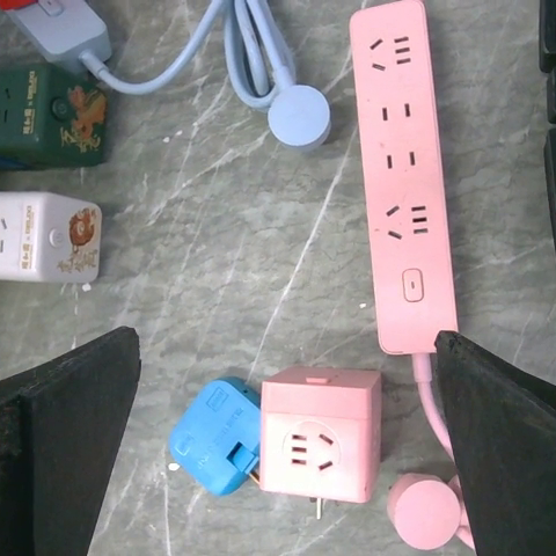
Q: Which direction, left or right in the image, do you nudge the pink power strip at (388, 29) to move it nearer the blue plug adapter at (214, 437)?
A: Left.
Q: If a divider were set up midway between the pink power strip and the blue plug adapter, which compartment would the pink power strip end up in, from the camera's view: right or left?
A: Right.
